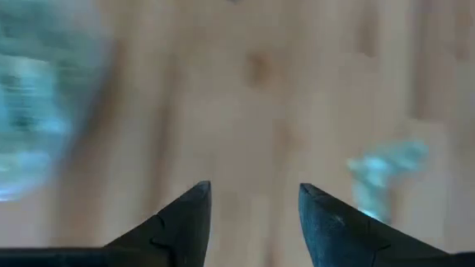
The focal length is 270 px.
Input: Is the bowl at (18, 107) closer to the image's left edge than to its right edge?
Output: Yes.
Input: Suppose the loose sachets at (385, 169) was the goal and the gripper had been traveling to the left as the camera sees it. Has it overshot or stopped short?
Output: Overshot.
Input: Which side of the image centre is crowded by the loose sachets at (385, 169), right or left?
Output: Right.
